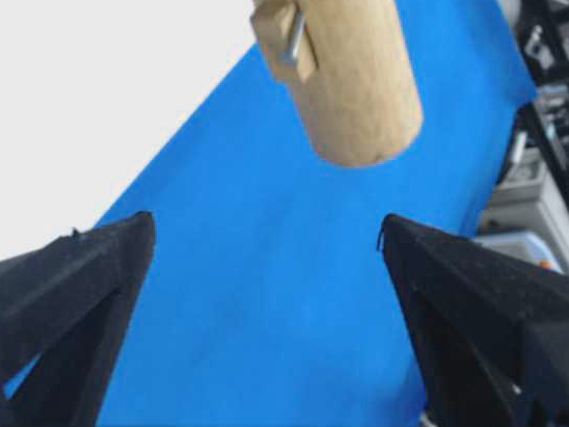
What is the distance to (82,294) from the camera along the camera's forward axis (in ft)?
0.385

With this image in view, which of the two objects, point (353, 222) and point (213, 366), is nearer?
point (213, 366)

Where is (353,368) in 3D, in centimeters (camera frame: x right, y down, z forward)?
(4.8, 10.9, 46.7)

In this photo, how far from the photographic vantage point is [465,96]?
661 millimetres

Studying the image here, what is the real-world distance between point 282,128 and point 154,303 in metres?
0.158

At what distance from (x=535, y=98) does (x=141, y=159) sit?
56.4 cm

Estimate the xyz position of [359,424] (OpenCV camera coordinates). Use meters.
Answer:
(0.052, 0.146, 0.461)

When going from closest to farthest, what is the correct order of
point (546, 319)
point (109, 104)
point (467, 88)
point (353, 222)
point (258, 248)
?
point (546, 319), point (109, 104), point (258, 248), point (353, 222), point (467, 88)

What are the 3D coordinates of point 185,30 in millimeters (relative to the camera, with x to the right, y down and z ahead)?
(-57, -106, 379)

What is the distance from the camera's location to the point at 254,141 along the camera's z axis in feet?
1.374

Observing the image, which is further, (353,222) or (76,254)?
(353,222)

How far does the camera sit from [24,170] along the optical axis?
0.293 metres

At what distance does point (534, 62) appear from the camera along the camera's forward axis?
828 millimetres

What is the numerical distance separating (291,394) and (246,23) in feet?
0.775

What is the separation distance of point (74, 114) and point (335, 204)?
0.216m

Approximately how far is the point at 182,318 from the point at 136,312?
3.0 cm

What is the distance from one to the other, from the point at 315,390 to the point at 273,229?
109 millimetres

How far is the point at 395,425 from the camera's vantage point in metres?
0.492

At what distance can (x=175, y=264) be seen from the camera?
0.358 m

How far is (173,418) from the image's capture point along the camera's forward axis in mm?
344

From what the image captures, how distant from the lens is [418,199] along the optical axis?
56.7 centimetres

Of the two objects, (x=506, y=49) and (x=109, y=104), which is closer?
(x=109, y=104)

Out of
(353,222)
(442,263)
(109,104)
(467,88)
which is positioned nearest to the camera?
(442,263)
